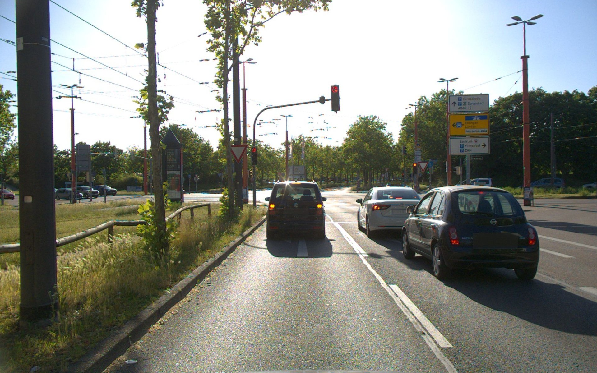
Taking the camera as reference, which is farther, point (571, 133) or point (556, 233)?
point (571, 133)

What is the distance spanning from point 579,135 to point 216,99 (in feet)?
206

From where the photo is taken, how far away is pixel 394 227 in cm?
1420

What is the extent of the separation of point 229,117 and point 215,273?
1068 cm

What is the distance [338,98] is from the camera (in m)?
23.0

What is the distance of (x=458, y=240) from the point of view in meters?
8.12

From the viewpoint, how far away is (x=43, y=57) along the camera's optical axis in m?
4.84

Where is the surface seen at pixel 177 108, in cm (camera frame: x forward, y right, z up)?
(996, -251, 143)

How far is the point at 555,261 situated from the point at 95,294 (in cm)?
867

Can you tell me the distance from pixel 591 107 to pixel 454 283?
71.3 m

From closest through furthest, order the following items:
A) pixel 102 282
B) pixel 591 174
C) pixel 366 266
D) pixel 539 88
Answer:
1. pixel 102 282
2. pixel 366 266
3. pixel 591 174
4. pixel 539 88

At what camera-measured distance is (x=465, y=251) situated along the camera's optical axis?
8031 millimetres

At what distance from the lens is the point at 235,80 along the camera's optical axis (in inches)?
812

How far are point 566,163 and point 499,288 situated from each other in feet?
252

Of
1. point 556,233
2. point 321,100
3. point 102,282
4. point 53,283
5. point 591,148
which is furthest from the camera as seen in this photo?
point 591,148

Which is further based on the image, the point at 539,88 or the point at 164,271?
the point at 539,88

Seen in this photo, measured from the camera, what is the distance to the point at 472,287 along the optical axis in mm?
7613

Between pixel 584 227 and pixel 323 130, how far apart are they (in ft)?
71.5

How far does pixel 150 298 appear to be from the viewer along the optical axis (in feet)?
20.4

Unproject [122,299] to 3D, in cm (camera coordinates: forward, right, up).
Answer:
(605, -218, -133)

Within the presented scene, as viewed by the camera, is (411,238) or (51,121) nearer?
(51,121)

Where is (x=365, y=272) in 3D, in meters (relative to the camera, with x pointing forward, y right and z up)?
(8.94, 1.10, -1.51)

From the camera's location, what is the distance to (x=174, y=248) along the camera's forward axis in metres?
9.89
